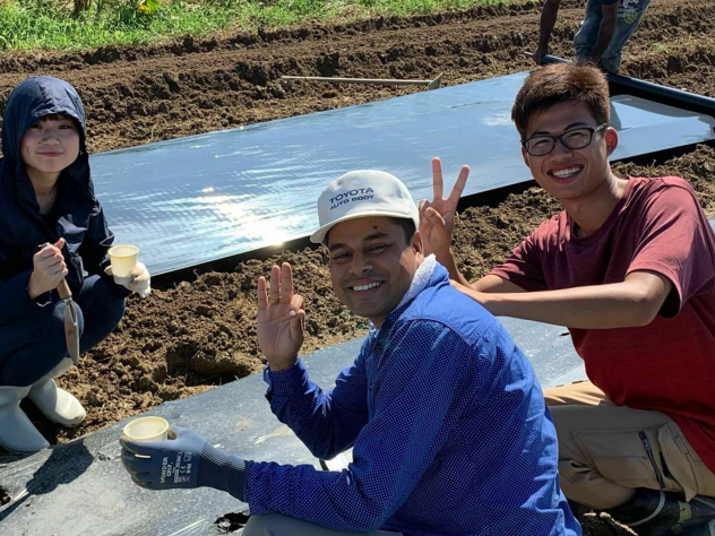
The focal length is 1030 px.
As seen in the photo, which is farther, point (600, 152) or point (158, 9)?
point (158, 9)

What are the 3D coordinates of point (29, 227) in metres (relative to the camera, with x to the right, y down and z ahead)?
(-0.99, -0.12, 3.09)

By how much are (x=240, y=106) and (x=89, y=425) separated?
3931 millimetres

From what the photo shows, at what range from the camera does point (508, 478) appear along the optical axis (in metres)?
2.03

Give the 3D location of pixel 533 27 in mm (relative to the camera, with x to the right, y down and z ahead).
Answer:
(1657, -2270, 9760)

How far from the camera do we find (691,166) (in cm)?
611

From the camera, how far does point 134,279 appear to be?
325 cm

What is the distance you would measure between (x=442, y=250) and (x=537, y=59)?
5.69 m

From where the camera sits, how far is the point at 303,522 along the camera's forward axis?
6.89 feet

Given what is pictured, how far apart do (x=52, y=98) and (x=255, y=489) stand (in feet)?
4.66

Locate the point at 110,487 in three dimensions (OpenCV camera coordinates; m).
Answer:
(-0.69, 0.61, 2.85)

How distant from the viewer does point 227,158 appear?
531 cm

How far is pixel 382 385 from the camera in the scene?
1.99 m

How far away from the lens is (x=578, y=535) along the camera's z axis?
220 cm

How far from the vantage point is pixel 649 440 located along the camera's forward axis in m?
2.67

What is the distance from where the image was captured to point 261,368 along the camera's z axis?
13.0 ft

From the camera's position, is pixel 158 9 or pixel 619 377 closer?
pixel 619 377

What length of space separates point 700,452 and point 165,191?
2946 millimetres

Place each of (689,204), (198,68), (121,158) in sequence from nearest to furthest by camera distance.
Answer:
(689,204), (121,158), (198,68)

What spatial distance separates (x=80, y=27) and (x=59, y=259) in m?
6.36

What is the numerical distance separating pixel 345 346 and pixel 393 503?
5.76 ft

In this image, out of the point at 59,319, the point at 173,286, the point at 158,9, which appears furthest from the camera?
the point at 158,9

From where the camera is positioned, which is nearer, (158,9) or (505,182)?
(505,182)
